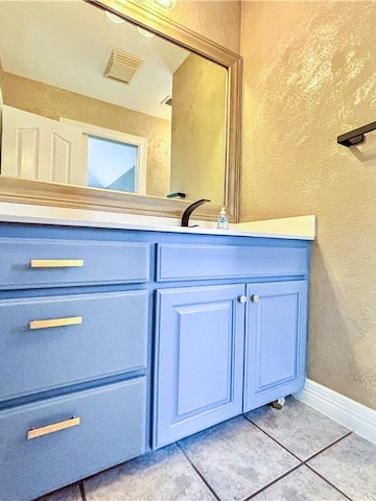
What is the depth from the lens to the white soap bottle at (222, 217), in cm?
150.7
